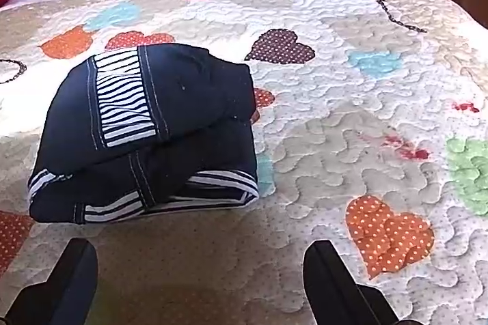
Q: How much is the width of the pants at (146, 130)? Use millimetres. Number only.
A: 157
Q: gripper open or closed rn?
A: Open
Q: depth of the quilt at (447, 281)
Use millimetres. Number only.
A: 199
Q: please estimate depth for the pants at (146, 130)
Use millimetres. Number only.
A: 273
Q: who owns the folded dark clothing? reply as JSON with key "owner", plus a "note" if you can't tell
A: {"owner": null, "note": "can't tell from the photo"}
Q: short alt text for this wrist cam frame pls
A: Folded navy garment on a heart-patterned quilt
